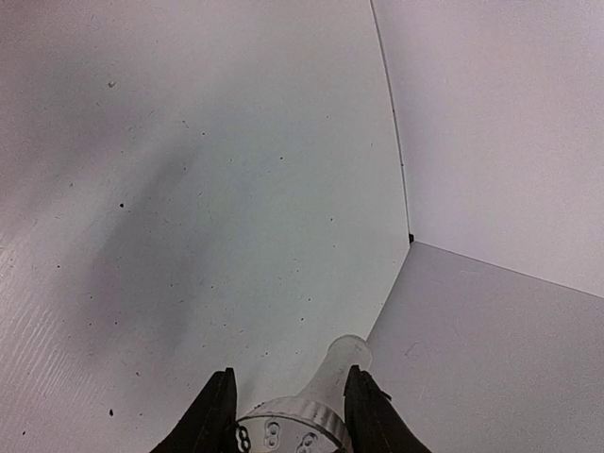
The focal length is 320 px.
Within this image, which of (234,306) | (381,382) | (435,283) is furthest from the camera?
(435,283)

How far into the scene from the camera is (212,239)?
10.52 inches

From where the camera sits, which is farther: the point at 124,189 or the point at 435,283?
the point at 435,283

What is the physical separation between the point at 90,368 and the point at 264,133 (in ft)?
0.81

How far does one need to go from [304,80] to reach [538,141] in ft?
1.45

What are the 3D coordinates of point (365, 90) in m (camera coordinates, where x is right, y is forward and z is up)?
(0.103, 0.428, 0.187)

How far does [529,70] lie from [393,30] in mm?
229

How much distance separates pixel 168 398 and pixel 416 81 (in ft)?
1.93

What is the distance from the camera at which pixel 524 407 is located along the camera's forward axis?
54.3 centimetres

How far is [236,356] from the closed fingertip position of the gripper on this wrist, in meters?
0.27

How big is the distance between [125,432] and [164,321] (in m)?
0.12

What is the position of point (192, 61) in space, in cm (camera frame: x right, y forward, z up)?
(-7.3, 20.4, 11.4)

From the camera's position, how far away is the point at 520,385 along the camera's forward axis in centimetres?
58.0

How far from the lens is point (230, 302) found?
30.6 cm

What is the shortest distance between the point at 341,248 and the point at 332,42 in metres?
0.29

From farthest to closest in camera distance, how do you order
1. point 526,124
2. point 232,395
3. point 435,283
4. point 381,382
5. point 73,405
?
point 435,283 > point 381,382 > point 526,124 > point 73,405 > point 232,395

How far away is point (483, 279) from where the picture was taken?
77.5 centimetres

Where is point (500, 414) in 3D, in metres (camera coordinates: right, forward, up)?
(0.491, 0.558, -0.461)

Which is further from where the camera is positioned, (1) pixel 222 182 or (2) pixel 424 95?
(2) pixel 424 95

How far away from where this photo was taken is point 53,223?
0.15 meters

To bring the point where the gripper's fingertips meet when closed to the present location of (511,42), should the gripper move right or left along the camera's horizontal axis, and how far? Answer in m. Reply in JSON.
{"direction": "right", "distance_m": 0.320}

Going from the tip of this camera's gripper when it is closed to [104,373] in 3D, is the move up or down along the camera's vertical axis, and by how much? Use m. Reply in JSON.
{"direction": "down", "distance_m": 0.066}

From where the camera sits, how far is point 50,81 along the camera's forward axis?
0.13 meters

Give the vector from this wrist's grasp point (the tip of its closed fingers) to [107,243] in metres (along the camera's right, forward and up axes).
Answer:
(-0.124, 0.094, 0.037)

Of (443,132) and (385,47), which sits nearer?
(385,47)

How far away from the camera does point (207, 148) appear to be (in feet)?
0.78

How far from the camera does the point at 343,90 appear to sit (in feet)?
1.25
